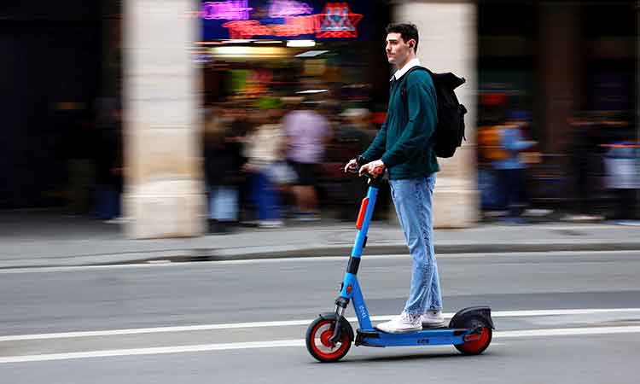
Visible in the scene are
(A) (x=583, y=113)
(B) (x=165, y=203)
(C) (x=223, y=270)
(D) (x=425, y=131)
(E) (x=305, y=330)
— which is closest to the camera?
(D) (x=425, y=131)

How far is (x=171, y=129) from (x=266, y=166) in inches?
62.6

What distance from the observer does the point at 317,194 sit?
13102 mm

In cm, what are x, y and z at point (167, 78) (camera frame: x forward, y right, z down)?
(1154, -177, -131)

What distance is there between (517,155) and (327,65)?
10.6 feet

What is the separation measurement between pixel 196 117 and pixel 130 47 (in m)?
1.12

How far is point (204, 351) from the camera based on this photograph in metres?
6.00

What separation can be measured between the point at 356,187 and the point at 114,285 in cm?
500

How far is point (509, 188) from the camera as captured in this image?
1288cm

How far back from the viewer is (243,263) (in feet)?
32.8

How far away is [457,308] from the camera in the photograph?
7.39m

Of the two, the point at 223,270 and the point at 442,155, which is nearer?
the point at 442,155

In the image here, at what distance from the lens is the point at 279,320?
7000mm

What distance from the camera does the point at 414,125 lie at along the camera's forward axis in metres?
5.35

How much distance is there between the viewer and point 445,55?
12133mm

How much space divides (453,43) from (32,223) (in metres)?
6.07

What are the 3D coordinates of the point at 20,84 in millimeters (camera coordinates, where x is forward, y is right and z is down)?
(14930, -4499, -1606)

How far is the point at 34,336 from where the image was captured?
663 centimetres

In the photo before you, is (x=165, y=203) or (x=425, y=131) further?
(x=165, y=203)

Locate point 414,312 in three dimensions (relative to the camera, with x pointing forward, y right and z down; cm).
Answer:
(560, 53, 68)

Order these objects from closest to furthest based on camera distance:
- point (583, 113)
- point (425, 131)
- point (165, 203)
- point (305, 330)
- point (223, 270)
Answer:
point (425, 131)
point (305, 330)
point (223, 270)
point (165, 203)
point (583, 113)

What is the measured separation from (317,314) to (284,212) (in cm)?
598

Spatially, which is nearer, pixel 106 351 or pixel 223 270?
pixel 106 351
